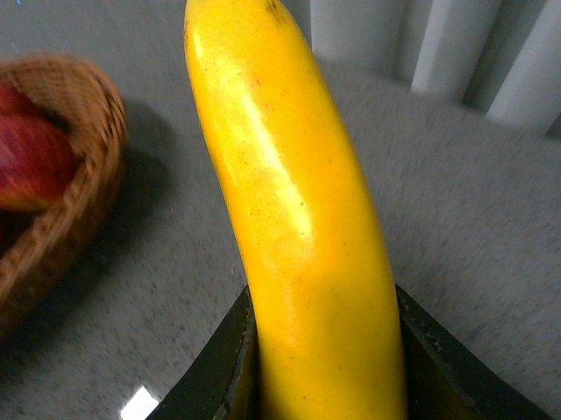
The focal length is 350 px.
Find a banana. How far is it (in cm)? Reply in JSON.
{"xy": [289, 227], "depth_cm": 7.4}
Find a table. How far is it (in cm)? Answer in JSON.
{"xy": [473, 220], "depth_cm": 25.3}
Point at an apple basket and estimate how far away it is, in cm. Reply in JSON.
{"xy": [75, 211], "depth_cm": 22.8}
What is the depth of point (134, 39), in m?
0.432
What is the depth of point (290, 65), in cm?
8.2
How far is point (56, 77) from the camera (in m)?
0.320
